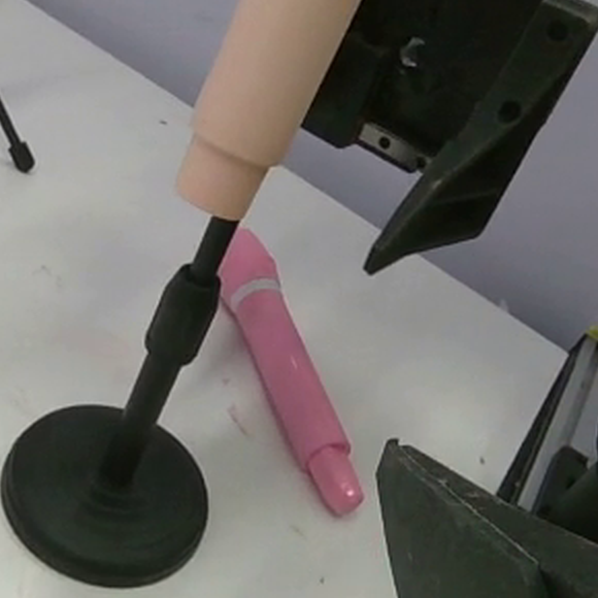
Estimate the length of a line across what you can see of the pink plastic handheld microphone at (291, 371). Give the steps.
Real span ≈ 3.3 cm
Edge pixels: (264, 383), (311, 364)
Span in the image = √((311 - 264)² + (383 - 364)²) = 51 px
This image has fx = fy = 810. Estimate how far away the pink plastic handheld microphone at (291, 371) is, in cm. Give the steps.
Distance = focal length × real span / span in the image = 810 × 3.3 / 51 = 52.4 cm
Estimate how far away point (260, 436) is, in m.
0.505
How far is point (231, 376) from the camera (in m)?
0.538
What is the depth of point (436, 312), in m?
0.691
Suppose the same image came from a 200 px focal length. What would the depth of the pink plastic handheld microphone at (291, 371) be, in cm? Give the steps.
Distance = focal length × real span / span in the image = 200 × 3.3 / 51 = 12.9 cm
